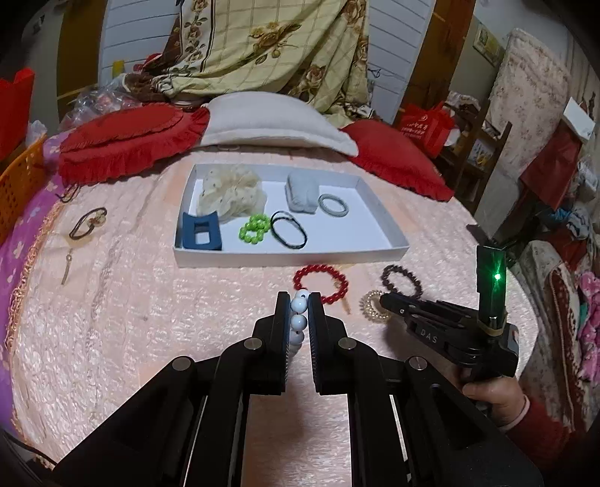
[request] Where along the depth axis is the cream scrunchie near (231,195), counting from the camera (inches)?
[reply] ~12.4 in.
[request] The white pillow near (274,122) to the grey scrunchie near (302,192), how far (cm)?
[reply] ~23.4 cm.
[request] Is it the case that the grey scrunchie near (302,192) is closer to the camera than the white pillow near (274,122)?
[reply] Yes.
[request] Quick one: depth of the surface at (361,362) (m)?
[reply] ~0.069 m.
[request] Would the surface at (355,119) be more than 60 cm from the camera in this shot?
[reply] Yes.
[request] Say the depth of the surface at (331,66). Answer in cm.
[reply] ~84.0 cm.
